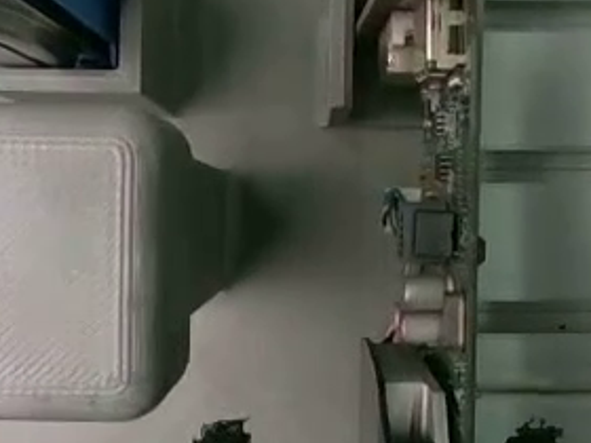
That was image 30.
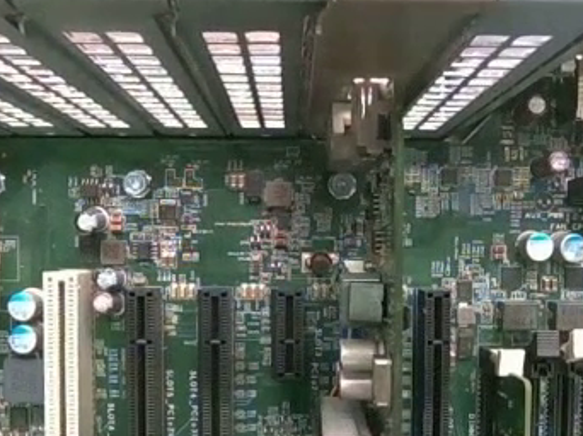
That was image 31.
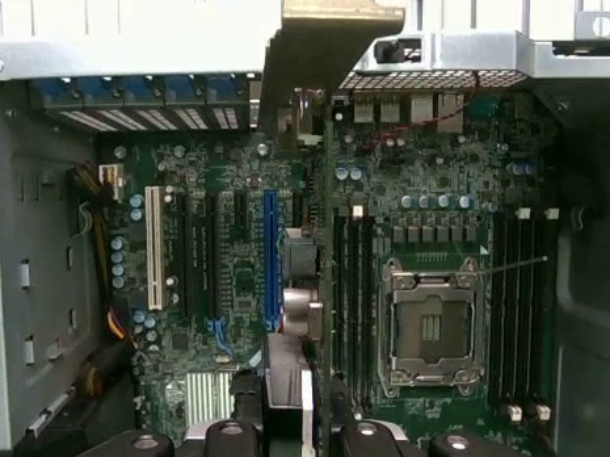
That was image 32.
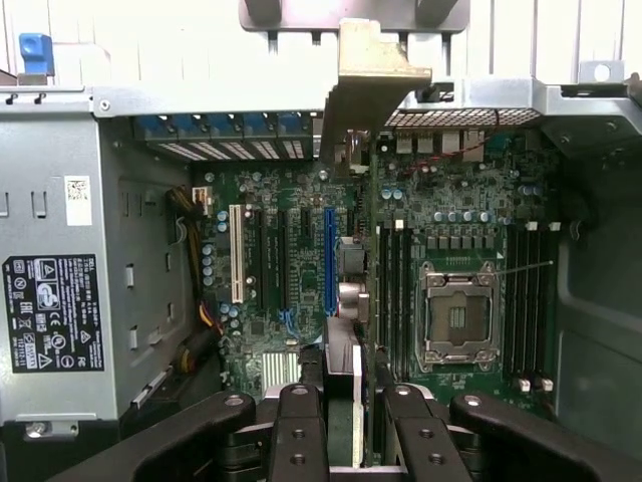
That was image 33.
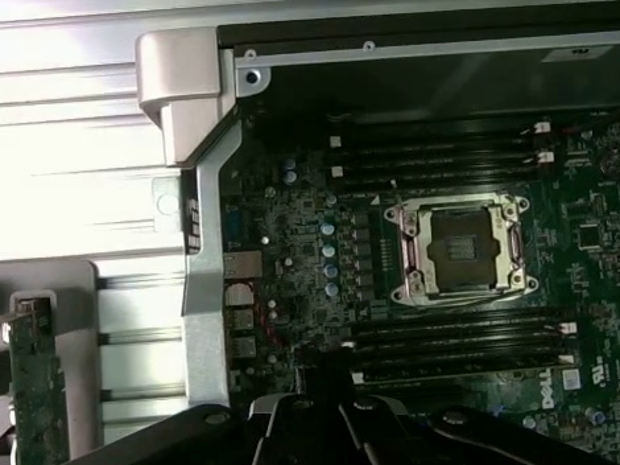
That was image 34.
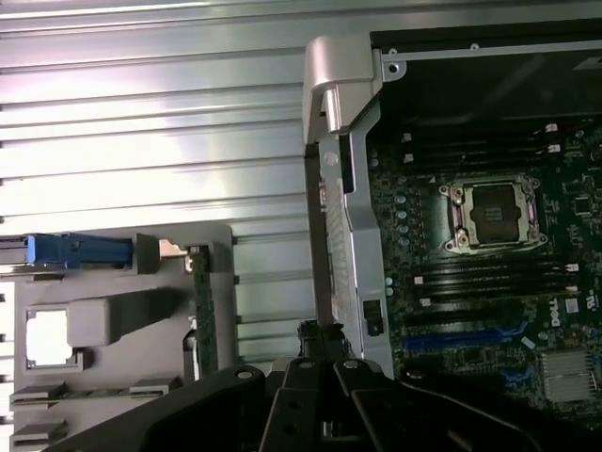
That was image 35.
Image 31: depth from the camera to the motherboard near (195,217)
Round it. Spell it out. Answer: Nineteen centimetres
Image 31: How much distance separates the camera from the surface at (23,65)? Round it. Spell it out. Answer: Twelve centimetres
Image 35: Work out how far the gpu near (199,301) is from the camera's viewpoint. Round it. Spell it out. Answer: Thirty centimetres
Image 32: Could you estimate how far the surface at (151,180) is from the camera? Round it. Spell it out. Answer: Thirty-six centimetres
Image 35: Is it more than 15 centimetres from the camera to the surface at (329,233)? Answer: Yes
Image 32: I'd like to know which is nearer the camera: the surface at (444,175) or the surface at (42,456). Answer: The surface at (42,456)
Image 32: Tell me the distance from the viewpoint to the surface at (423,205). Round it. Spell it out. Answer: Thirty-seven centimetres
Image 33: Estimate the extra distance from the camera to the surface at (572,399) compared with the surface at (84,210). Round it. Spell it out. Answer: Thirteen centimetres
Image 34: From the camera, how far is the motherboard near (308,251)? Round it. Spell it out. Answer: Thirty-six centimetres
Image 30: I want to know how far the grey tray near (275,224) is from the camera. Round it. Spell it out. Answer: Twenty-one centimetres
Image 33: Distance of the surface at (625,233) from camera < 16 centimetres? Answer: No
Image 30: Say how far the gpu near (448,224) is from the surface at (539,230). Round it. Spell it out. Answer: Nine centimetres
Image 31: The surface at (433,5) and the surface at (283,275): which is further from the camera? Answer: The surface at (283,275)
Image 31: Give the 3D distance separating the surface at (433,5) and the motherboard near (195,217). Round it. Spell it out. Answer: Twelve centimetres
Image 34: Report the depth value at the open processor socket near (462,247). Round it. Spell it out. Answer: Thirty-six centimetres
